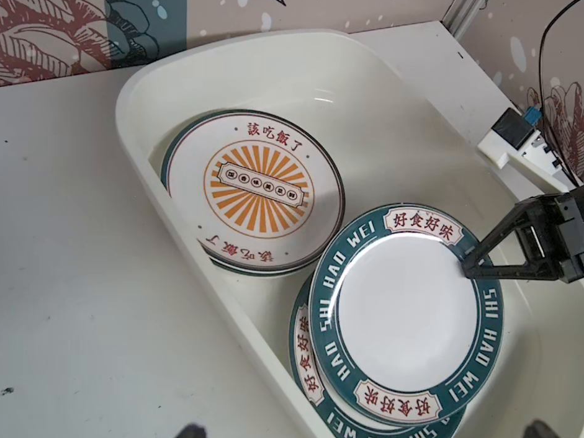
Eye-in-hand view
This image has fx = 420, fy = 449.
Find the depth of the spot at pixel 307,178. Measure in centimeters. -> Around 46.5 cm.
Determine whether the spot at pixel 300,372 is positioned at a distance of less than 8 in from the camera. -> No.
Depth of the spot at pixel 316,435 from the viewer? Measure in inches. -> Around 10.4 in.
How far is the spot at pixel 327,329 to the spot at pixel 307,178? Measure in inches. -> Around 6.6 in.
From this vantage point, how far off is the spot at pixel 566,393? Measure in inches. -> Around 14.8 in.
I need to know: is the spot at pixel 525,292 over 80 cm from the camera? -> No.
